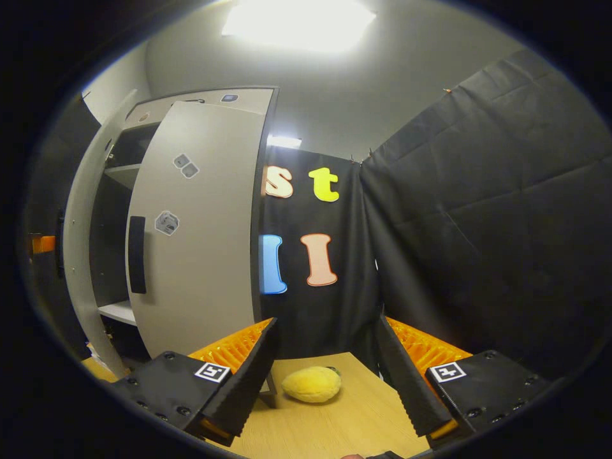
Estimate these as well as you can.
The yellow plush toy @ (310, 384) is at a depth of 44.1cm.
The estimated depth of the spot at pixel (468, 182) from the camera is 50.5cm.
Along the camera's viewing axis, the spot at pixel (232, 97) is 44.6cm out.
